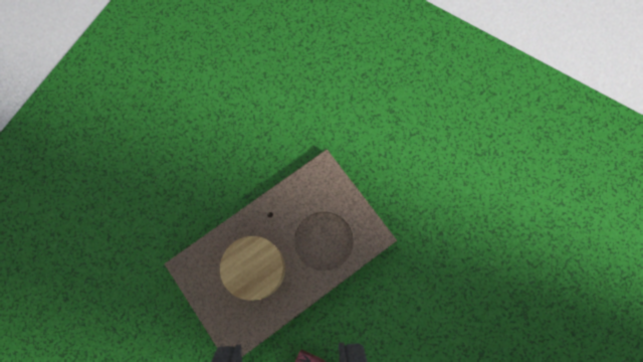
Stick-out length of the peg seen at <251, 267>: 0.6 inches
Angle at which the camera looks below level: 76°
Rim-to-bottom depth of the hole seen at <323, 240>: 0.2 inches
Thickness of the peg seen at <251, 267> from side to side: 1.6 inches
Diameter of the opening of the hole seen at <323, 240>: 1.6 inches
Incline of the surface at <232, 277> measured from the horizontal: 0°
